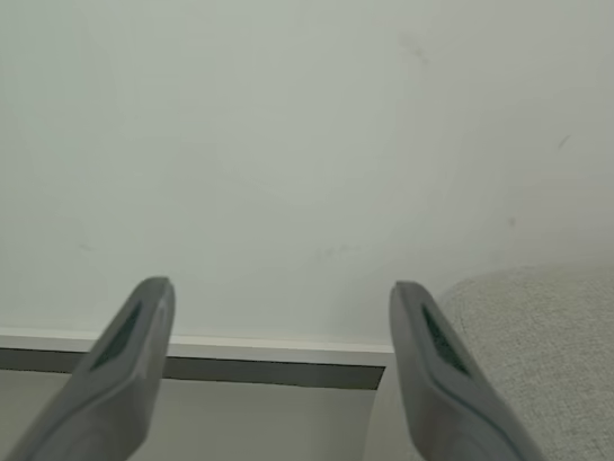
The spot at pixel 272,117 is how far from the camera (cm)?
56.4 centimeters
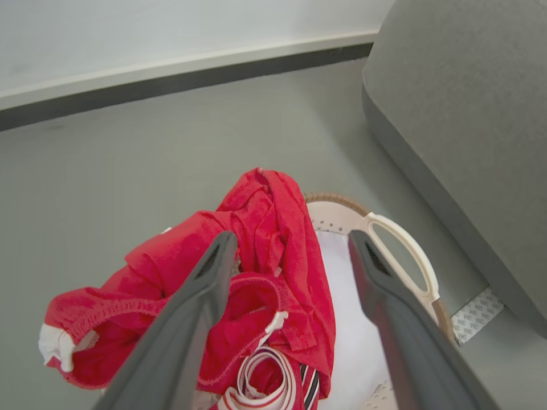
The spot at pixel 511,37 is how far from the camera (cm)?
29.0 centimeters
